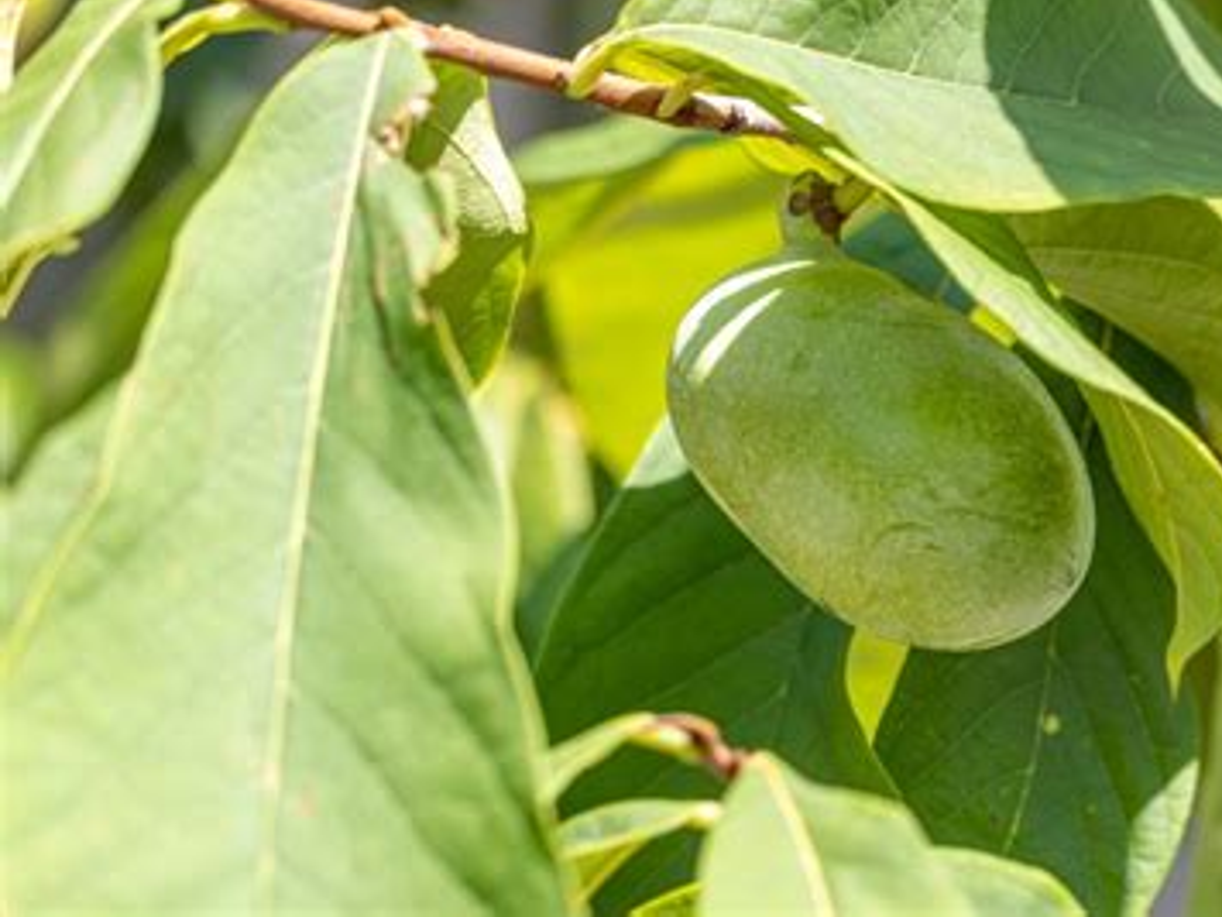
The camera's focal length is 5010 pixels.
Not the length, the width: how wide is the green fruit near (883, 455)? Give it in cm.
~5.6 cm
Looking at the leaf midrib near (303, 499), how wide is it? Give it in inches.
~0.1 in
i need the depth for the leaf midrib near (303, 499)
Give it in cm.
~84.7 cm
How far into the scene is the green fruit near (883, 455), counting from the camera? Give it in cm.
~90.7 cm
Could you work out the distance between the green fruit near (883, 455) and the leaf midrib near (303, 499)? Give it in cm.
~11.6 cm
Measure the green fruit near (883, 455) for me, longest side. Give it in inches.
~3.4 in
